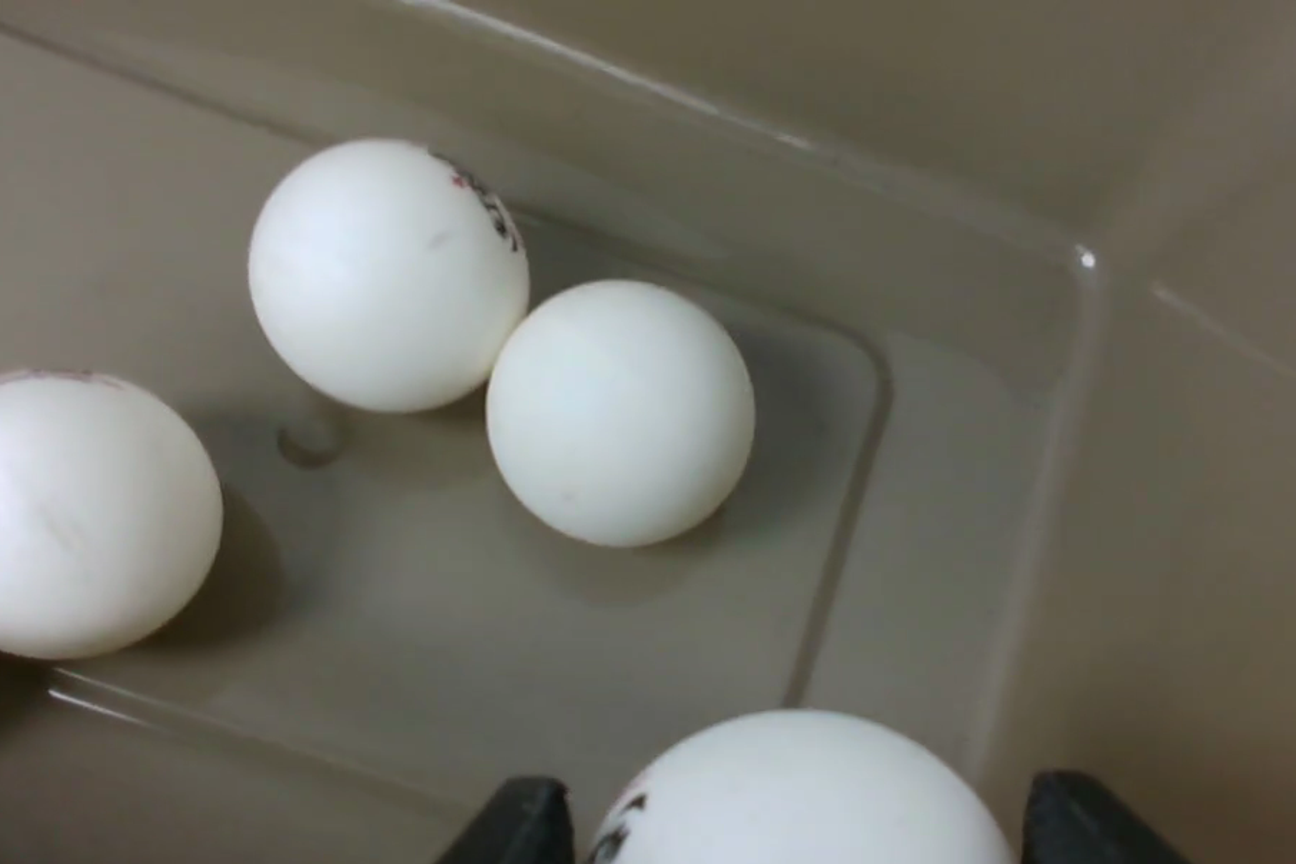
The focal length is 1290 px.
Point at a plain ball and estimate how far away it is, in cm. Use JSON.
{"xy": [59, 488], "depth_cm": 16.2}
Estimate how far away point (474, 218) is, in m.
0.187
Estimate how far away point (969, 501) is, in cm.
22.3
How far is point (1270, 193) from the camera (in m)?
0.199
